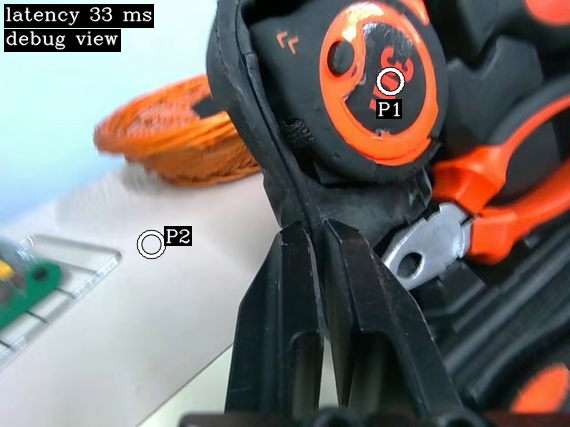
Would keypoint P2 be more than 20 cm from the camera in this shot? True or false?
true
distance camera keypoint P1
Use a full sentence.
The camera sees keypoint P1 at a depth of 10 cm.
